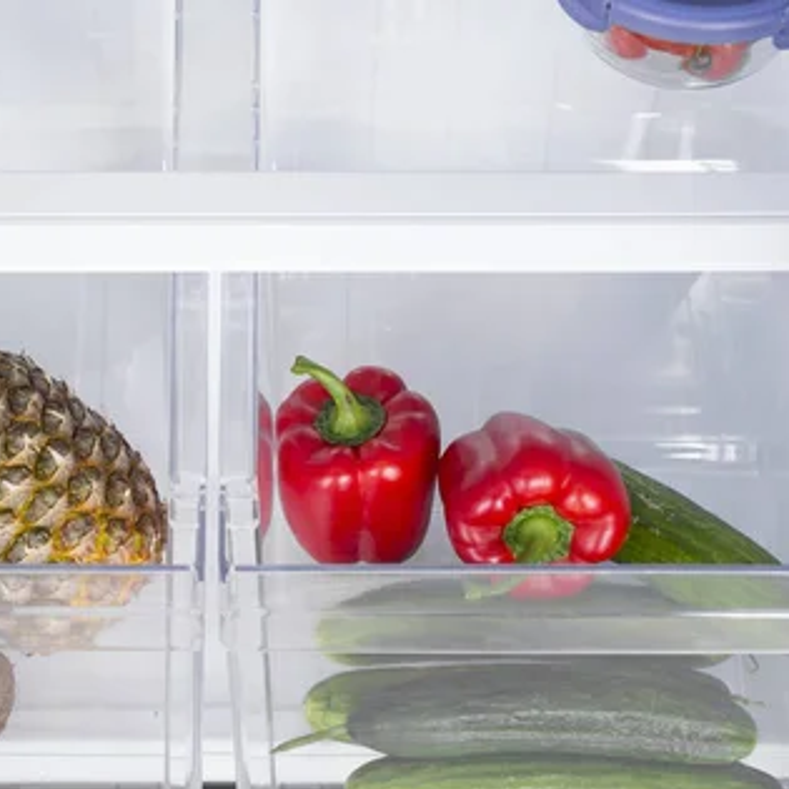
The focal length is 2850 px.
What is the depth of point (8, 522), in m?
1.374
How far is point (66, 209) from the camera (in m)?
1.175
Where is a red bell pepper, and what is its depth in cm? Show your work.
Position in the image: (356, 464)
Edge pixels: (346, 376), (369, 562)
Size in pixels = √((369 − 346)² + (562 − 376)²) = 187 px
Actual size ≈ 9.3 cm
Distance = focal length × actual size ÷ size in pixels = 2850 × 9.3 ÷ 187 = 141.7 cm
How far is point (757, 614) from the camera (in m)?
1.328
